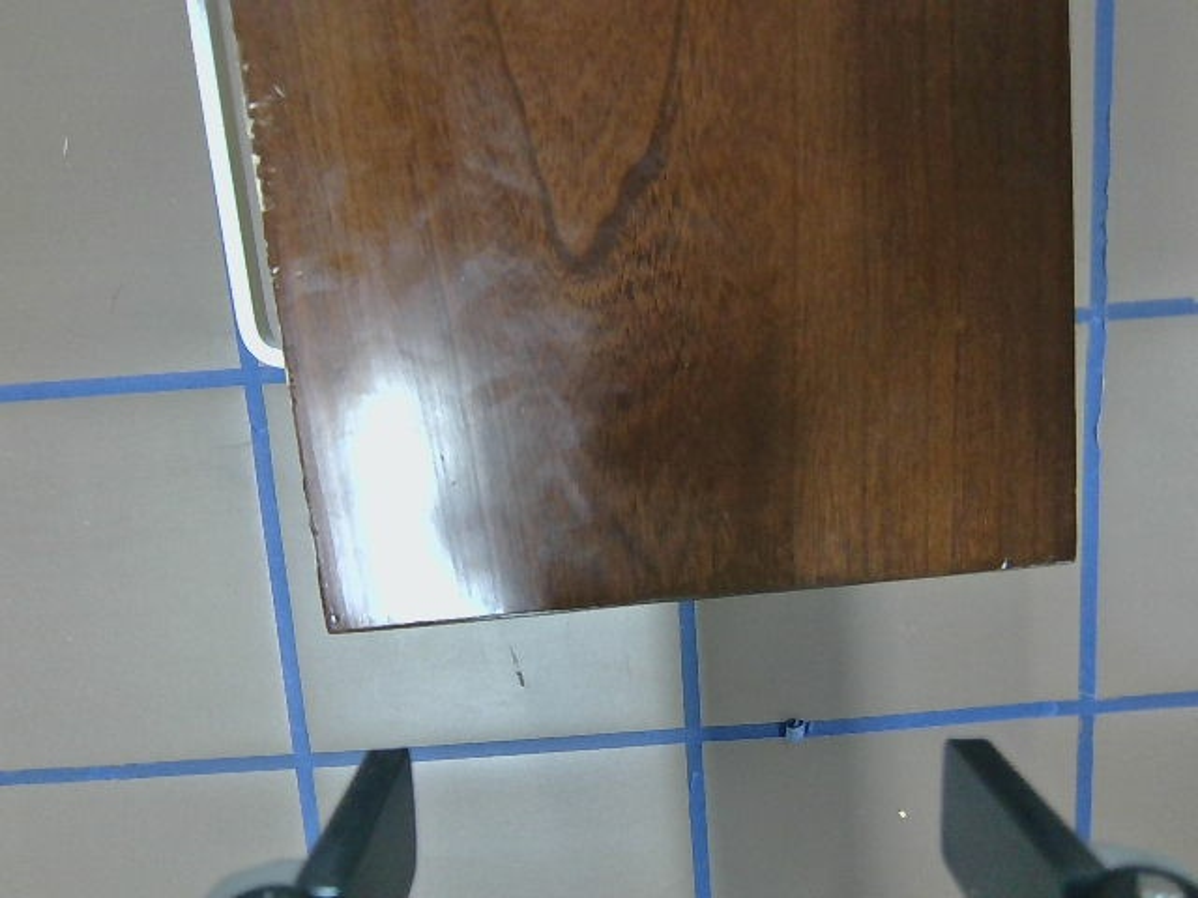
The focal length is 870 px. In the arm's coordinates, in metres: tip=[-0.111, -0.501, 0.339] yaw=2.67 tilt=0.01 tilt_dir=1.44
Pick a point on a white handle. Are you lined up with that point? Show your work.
White handle: at (248, 289)
Where the gripper would land: (642, 573)
Offset right in the picture: about -0.148 m
Offset up in the picture: about 0.102 m
Picture right, in the arm's axes = (cos(yaw), sin(yaw)) = (cos(2.67), sin(2.67)) = (-0.891, 0.454)
Picture up, in the arm's axes = (-sin(yaw), cos(yaw)) = (-0.454, -0.891)
Move = offset right * picture right + offset up * picture up = -0.148 * (-0.891, 0.454) + 0.102 * (-0.454, -0.891) = (0.086, -0.158) m
Target = tip + move = (-0.111, -0.501) + (0.086, -0.158) = (-0.025, -0.659) m
Length of the move = sqrt(0.086^2 + (-0.158)^2) = 0.180 m
Lined up (within 0.02 m)? 0.180 >= 0.02, so no
